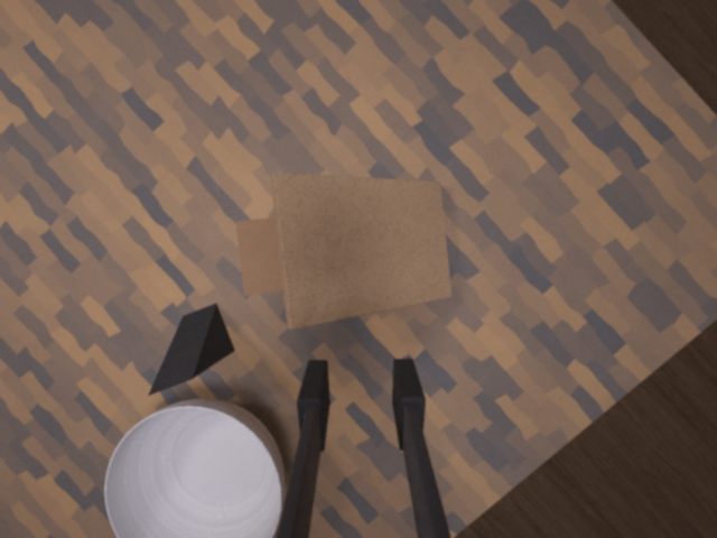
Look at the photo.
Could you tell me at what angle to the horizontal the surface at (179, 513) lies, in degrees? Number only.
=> 39
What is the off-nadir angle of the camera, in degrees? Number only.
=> 2
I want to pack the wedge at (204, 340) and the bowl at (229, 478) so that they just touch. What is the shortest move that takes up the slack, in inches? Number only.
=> 0.9
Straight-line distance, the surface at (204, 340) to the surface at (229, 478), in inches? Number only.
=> 6.9
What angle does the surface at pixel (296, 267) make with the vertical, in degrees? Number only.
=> 62
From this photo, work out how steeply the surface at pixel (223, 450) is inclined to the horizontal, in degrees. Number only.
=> 0
